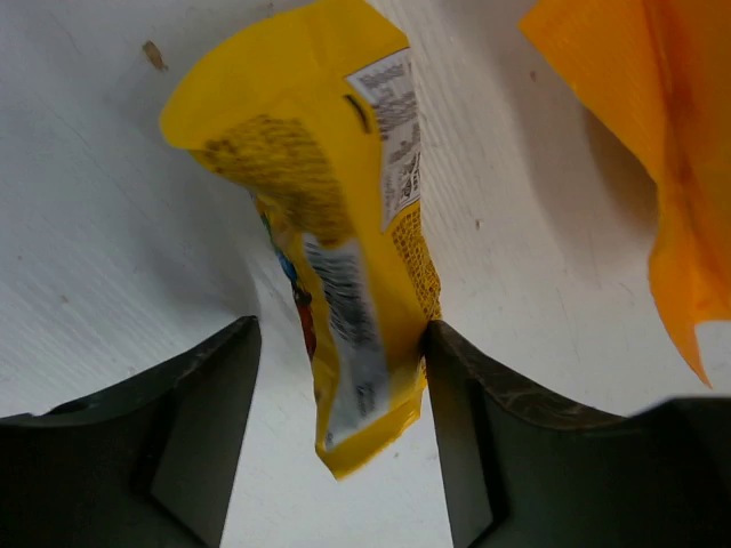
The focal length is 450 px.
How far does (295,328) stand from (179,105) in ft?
0.289

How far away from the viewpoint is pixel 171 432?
81mm

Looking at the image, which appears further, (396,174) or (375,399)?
(375,399)

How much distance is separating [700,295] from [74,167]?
183 millimetres

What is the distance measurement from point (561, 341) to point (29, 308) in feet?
0.650

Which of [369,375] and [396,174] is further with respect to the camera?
[369,375]

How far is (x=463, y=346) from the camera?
0.114 meters

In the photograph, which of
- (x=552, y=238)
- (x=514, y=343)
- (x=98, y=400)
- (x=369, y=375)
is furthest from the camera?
(x=514, y=343)

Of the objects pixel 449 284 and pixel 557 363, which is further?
pixel 557 363

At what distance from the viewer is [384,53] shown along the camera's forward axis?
97mm

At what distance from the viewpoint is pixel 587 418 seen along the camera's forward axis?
0.067m

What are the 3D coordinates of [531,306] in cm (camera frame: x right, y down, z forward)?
(6.9, 1.1, 17.7)

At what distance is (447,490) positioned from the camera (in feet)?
0.366

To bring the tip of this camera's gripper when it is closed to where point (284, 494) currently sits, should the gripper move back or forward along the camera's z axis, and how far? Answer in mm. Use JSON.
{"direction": "forward", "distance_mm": 64}

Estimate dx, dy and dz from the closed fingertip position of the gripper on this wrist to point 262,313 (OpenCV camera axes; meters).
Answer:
(-0.027, -0.005, 0.006)

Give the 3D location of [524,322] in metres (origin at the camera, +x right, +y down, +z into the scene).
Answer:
(0.068, 0.018, 0.181)

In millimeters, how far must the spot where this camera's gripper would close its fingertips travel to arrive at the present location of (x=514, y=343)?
81

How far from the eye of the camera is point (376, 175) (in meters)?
0.105

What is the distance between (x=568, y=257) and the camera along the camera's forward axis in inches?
6.57

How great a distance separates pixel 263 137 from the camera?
9.0cm

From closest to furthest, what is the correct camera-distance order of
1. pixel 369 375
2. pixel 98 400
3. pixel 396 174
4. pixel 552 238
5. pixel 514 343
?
pixel 98 400
pixel 396 174
pixel 369 375
pixel 552 238
pixel 514 343

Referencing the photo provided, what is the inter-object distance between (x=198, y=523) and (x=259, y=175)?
0.075 metres

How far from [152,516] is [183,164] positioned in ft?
0.288

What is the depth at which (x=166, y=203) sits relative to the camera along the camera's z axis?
0.422 ft

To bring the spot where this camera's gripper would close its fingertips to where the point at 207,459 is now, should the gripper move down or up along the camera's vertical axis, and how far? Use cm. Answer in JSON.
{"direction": "down", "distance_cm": 2.3}

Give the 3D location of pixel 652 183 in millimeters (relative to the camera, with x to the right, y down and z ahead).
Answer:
(104, -33, 156)

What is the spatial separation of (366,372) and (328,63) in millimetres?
82
